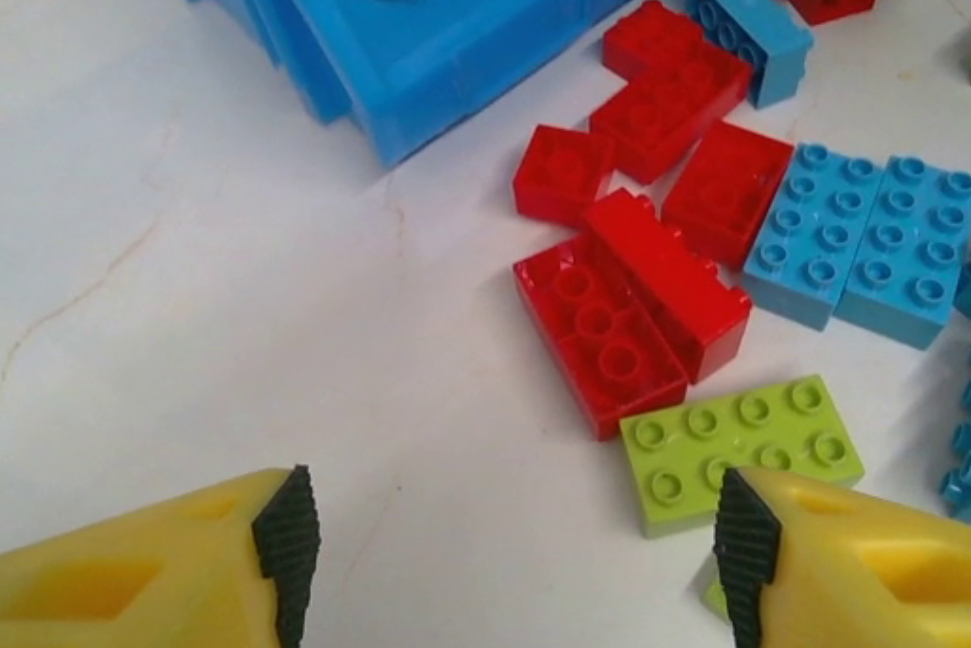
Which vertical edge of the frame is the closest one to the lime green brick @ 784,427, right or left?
right
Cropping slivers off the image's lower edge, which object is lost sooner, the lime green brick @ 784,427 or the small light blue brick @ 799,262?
the lime green brick
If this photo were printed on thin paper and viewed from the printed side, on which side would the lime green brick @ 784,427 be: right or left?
right
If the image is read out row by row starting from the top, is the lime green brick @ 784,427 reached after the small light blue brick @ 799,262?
yes
